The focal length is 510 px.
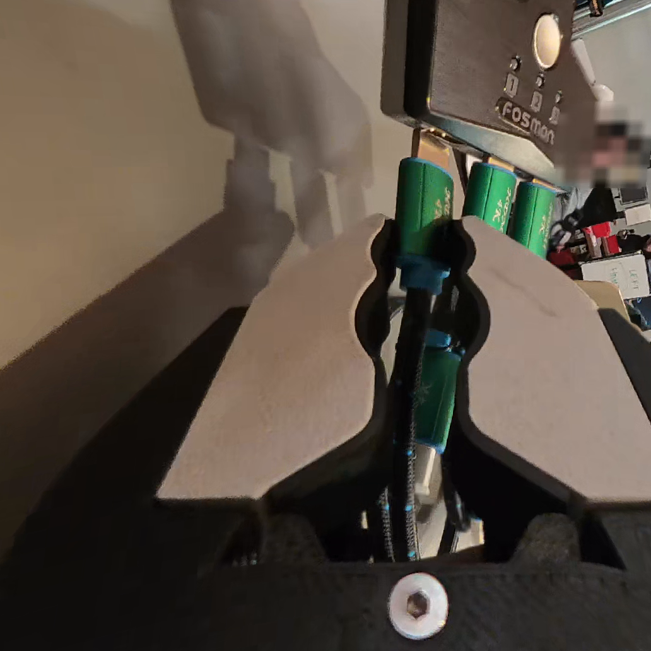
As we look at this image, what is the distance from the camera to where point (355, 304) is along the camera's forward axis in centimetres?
9.6

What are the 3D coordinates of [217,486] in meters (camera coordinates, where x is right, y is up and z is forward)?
(-0.012, -0.019, 0.073)

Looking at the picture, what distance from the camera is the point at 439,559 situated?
13.0 cm

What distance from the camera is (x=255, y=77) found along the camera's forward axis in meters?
0.164

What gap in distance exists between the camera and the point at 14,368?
0.105 meters

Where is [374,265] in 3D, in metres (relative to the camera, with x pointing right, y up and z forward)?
(0.012, 0.013, 0.105)

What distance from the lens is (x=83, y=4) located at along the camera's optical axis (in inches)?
4.79

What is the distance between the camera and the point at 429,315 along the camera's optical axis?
0.406ft

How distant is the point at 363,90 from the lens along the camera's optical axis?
219 mm

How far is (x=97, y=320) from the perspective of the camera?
117 millimetres

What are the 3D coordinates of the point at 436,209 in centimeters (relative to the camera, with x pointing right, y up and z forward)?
(2.9, 3.0, 12.2)

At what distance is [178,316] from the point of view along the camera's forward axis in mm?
133

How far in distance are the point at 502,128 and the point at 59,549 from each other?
0.121 meters
